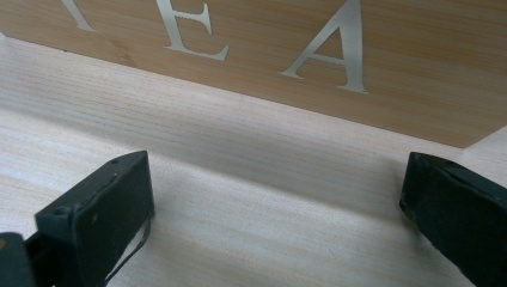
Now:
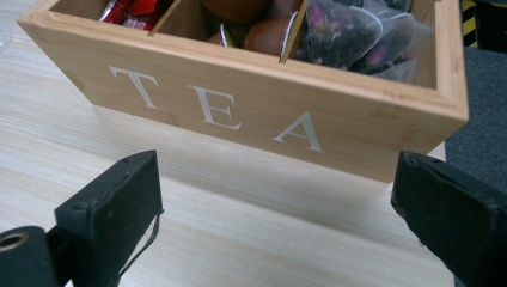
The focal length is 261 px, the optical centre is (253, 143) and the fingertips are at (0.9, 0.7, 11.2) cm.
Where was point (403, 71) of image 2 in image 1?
out of view
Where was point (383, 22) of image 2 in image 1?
out of view
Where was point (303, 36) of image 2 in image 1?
out of view
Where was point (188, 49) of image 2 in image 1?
out of view
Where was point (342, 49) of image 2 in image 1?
out of view
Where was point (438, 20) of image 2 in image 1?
out of view
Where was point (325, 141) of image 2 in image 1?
[376, 69]
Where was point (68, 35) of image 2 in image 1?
out of view
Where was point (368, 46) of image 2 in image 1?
out of view
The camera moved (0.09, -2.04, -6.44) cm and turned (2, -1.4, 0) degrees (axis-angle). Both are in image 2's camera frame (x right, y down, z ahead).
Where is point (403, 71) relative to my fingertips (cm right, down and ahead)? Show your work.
In image 1: out of view, so can't triangulate
Depth: about 13.9 cm
Right of the camera = (x - centre x) * depth / focal length = (403 - 253) * 13.9 / 261 = 8.0 cm
Down from the camera = (y - centre y) * depth / focal length = (71 - 143) * 13.9 / 261 = -3.8 cm
From the fingertips = (right, down, depth) - fingertips = (8.0, -3.8, 13.9) - (0.9, 0.7, 11.2) = (7.1, -4.5, 2.7) cm
Between the fingers? no
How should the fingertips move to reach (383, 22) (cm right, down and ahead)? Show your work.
In image 1: out of view, so can't triangulate
Depth: about 14.8 cm
Right of the camera = (x - centre x) * depth / focal length = (383 - 253) * 14.8 / 261 = 7.4 cm
Down from the camera = (y - centre y) * depth / focal length = (22 - 143) * 14.8 / 261 = -6.9 cm
From the fingertips = (right, down, depth) - fingertips = (7.4, -6.9, 14.8) - (0.9, 0.7, 11.2) = (6.5, -7.6, 3.6) cm
Between the fingers? no
